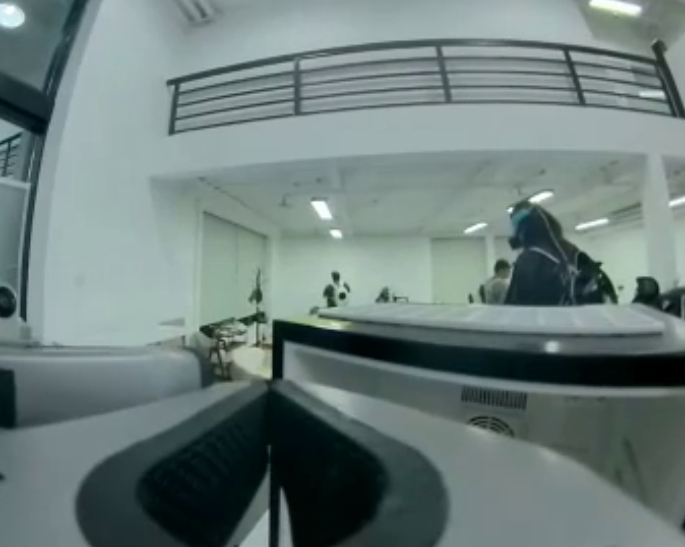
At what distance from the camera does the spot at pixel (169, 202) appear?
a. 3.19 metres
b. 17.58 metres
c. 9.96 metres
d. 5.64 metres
a

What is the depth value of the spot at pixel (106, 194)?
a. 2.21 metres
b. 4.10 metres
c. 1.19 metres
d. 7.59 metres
a

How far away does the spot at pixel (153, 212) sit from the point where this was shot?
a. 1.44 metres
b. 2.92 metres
b

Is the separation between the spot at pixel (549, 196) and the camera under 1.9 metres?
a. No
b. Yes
a

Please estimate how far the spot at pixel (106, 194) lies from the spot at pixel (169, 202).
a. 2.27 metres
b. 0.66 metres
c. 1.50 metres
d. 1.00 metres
d

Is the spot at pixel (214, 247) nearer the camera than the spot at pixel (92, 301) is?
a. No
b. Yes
a

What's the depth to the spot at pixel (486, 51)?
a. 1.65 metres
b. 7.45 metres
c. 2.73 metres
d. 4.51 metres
c

